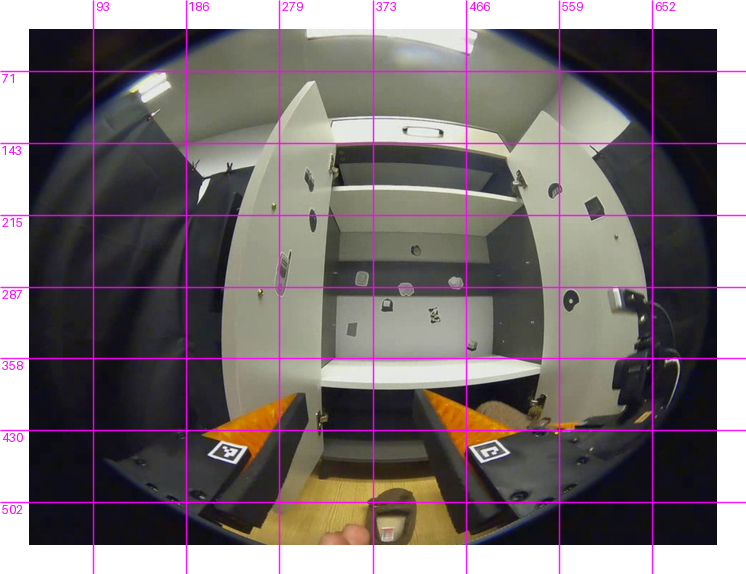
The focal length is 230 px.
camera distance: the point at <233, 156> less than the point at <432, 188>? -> no
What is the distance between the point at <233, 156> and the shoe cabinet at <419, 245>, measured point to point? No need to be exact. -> 135 cm
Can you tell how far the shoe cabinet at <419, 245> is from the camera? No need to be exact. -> 75 cm
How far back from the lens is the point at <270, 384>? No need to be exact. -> 20 cm
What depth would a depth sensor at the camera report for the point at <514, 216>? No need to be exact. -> 54 cm
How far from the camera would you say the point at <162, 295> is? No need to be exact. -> 65 cm
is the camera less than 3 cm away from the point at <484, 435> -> no
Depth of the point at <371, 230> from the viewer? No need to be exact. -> 77 cm
